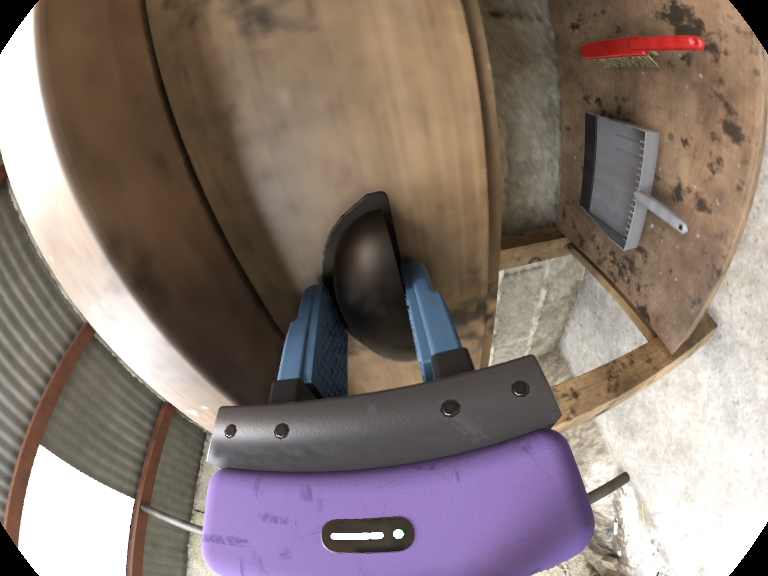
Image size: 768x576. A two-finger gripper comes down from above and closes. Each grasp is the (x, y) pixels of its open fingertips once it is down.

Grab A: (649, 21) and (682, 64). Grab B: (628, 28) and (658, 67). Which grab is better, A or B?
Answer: B

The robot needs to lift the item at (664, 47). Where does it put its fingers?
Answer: [[638, 33], [643, 64]]

